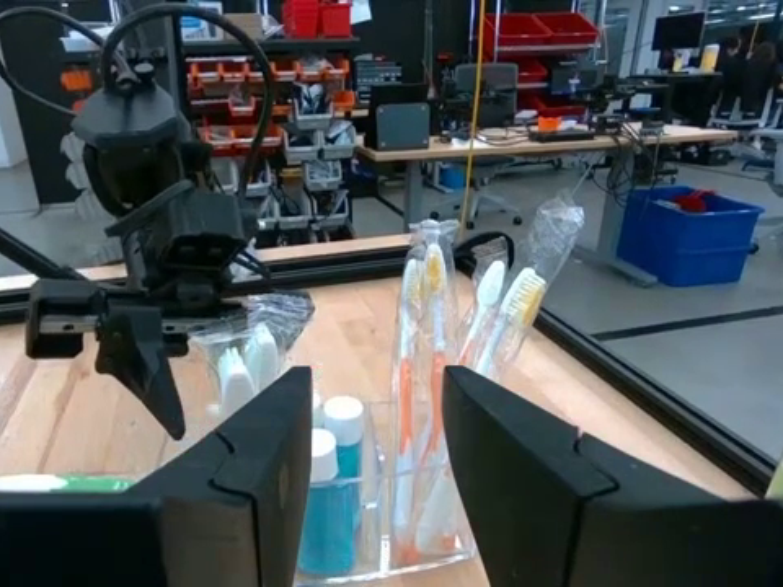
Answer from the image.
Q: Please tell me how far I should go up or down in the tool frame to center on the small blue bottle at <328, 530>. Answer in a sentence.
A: The up/down offset of the small blue bottle at <328, 530> from the tool axis, in the tool frame, is 17 centimeters down.
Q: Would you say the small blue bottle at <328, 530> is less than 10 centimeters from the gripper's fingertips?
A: No.
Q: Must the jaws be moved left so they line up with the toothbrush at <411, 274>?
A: No.
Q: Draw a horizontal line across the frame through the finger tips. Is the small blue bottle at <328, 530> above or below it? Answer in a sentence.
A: In the frame, the small blue bottle at <328, 530> is below the finger tips.
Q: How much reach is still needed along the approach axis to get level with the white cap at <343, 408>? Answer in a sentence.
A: The gripper's remaining advance to be level with the white cap at <343, 408> is 17 centimeters.
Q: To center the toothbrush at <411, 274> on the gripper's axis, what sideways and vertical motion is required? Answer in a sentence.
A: To center the toothbrush at <411, 274> on the tool axis, the gripper moves 4 centimeters right and 5 centimeters down.
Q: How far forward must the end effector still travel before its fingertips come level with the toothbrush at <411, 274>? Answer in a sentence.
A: In the pointing direction, the distance still to close between the jaws and the toothbrush at <411, 274> is 23 centimeters.
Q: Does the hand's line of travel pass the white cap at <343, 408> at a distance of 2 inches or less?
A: No.
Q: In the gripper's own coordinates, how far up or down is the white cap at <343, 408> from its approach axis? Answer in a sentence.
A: The up/down move of the end effector in its own frame that lines it up with the white cap at <343, 408> is 11 centimeters down.
